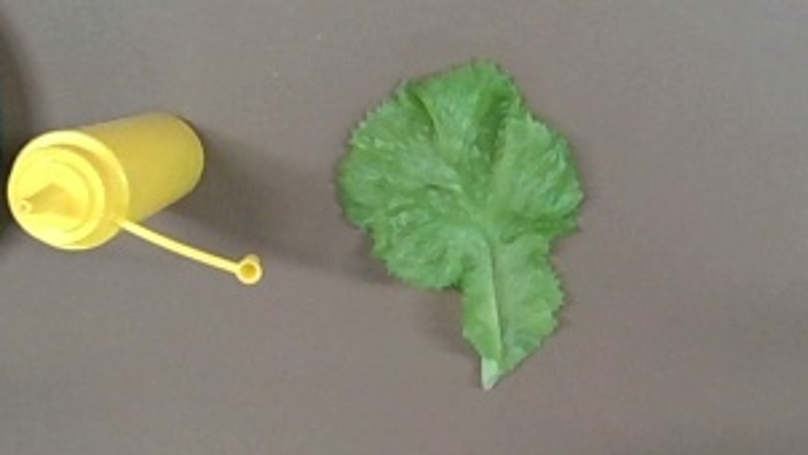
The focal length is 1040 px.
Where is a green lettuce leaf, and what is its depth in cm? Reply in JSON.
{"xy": [458, 186], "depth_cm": 52.9}
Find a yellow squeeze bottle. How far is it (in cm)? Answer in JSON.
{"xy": [84, 186], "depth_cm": 39.9}
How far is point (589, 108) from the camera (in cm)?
53.7
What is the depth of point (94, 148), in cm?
40.7
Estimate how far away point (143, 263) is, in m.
0.557
